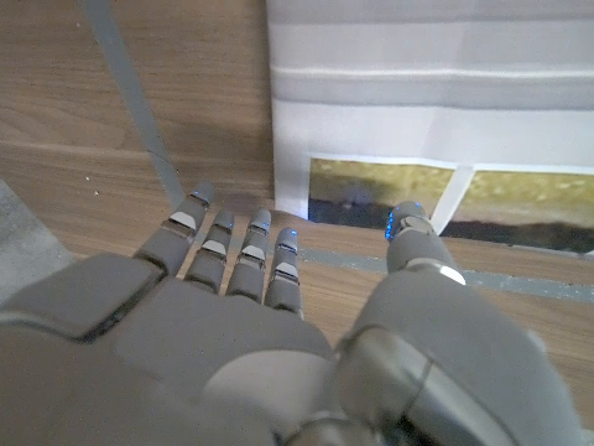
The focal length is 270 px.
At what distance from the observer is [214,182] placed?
221 mm

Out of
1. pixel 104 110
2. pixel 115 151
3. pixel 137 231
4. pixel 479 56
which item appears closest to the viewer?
pixel 479 56

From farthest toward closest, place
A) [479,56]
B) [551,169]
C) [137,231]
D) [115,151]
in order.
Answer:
[137,231] > [115,151] > [551,169] > [479,56]

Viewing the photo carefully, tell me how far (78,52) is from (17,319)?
0.19 metres

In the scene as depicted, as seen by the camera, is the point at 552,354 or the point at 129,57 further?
the point at 552,354

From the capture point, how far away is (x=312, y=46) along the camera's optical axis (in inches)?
5.05

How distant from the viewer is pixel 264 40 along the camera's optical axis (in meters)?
0.15

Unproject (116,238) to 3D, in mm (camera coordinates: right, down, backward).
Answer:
(-217, 17, -310)

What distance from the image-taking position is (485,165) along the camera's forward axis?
15.5 cm

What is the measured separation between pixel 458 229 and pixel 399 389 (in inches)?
6.40

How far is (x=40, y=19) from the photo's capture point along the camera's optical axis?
0.512 ft

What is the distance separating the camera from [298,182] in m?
0.18

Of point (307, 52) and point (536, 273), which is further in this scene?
point (536, 273)

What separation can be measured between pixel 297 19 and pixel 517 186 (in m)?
0.14

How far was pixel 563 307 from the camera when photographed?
0.796 ft

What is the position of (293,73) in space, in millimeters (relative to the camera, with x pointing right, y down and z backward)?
(-2, -67, -136)

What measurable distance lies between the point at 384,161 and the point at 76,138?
0.24 metres

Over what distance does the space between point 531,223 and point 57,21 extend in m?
0.30

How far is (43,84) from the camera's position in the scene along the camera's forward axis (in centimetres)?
18.7

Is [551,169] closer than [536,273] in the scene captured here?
Yes

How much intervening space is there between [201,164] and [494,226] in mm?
201

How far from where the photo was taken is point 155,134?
0.20 m

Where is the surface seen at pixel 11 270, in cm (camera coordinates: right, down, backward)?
(-33.8, 5.2, -29.0)
